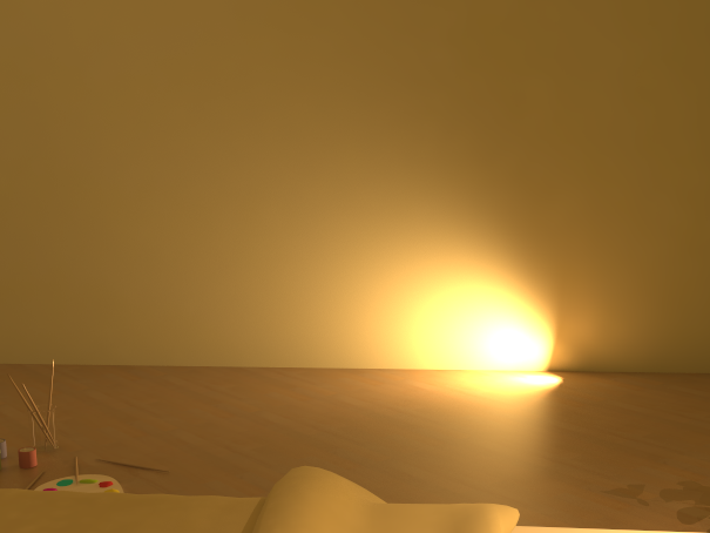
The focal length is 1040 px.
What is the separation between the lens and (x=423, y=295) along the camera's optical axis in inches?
189

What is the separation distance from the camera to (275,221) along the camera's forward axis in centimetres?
483

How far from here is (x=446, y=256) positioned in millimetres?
4771

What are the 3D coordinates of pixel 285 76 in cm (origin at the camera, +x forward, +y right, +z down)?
(474, -32, -86)

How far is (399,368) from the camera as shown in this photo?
4870mm

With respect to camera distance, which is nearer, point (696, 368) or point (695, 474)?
point (695, 474)

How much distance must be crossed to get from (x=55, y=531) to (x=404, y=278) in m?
3.06

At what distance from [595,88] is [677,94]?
1.13ft

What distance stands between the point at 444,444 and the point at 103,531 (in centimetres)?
202

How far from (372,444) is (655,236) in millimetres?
1738

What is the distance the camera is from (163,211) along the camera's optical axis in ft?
16.0

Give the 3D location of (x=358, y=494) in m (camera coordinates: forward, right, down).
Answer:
(2.04, 0.01, 0.45)

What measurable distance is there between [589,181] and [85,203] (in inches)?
92.0

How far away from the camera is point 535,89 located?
4628 mm

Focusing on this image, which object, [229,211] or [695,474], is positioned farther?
[229,211]

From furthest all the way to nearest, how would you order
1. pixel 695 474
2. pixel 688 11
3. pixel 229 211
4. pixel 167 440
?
pixel 229 211 → pixel 688 11 → pixel 167 440 → pixel 695 474

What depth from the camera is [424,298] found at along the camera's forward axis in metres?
4.81

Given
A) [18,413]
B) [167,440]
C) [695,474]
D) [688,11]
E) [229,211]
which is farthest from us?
[229,211]

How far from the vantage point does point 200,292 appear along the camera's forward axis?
492 cm

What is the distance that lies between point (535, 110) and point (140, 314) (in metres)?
2.07

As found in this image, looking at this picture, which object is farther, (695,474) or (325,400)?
(325,400)

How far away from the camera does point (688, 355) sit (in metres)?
4.72

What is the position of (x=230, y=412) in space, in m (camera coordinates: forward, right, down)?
(4.17, -0.50, 0.59)
